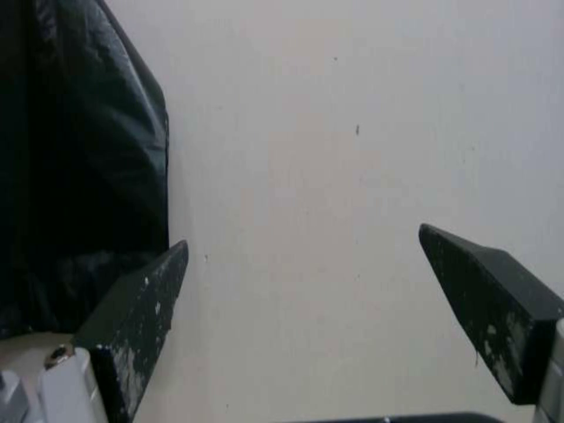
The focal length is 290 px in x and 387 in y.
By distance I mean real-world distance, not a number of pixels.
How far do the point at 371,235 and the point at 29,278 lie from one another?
0.46 meters

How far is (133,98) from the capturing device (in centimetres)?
33.1

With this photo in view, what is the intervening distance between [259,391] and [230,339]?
0.08 metres

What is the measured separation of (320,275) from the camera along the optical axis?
0.42 metres

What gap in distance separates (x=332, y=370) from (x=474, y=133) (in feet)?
1.14

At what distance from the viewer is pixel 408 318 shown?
0.44 m

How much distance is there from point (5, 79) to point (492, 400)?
0.76m

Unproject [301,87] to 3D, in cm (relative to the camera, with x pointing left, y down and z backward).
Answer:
(-2.5, -13.3, -40.2)

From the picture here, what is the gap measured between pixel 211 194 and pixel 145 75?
0.453 ft

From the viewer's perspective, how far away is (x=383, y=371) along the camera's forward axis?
1.462 ft

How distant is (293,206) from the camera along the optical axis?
0.41m

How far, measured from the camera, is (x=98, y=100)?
326 millimetres

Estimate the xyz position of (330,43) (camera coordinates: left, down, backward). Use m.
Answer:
(-0.067, -0.179, -0.402)

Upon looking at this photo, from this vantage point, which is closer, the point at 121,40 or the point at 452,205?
the point at 121,40

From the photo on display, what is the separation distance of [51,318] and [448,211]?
56.4 cm

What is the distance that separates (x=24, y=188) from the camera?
0.34 metres

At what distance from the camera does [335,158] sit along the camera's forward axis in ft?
1.36

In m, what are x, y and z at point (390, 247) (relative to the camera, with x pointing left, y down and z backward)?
(-0.162, 0.040, -0.432)

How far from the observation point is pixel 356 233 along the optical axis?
425 mm

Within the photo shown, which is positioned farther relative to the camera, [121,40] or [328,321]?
[328,321]

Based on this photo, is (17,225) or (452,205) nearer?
(17,225)
